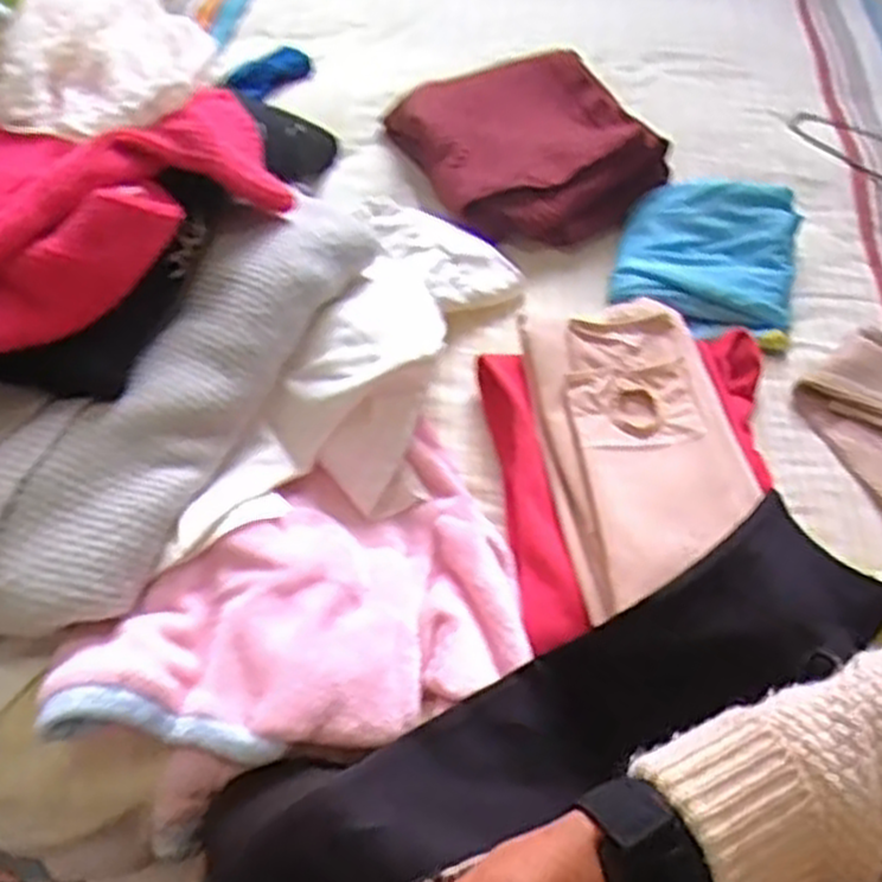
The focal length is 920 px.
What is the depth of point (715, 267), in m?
0.788
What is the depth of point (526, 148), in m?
0.869
